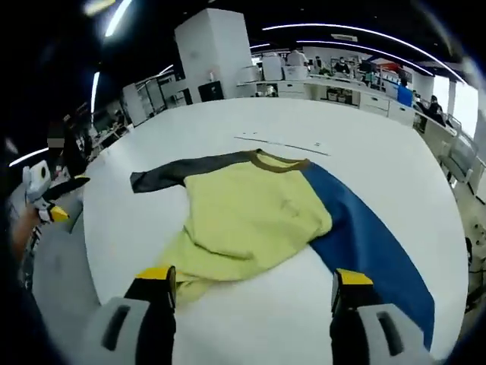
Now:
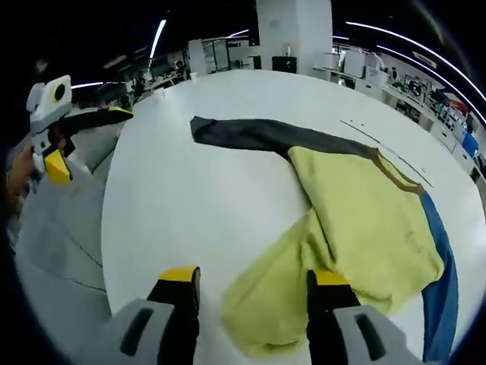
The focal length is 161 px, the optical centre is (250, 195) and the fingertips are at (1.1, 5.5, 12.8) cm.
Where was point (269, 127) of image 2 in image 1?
[178, 166]
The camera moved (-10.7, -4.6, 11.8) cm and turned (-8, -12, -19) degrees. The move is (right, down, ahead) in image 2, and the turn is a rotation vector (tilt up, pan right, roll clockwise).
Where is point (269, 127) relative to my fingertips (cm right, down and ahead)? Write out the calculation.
In image 1: (178, 166)
Lens distortion: too large to triangulate
Depth by eye ≈ 30.5 cm
Right of the camera ≈ 3.8 cm
Down from the camera ≈ -13.9 cm
Offset = (right, down, depth) - fingertips = (3.8, -13.9, 30.5) - (1.1, 5.5, 12.8) = (2.7, -19.4, 17.7) cm
Is that point where the fingertips would close? no
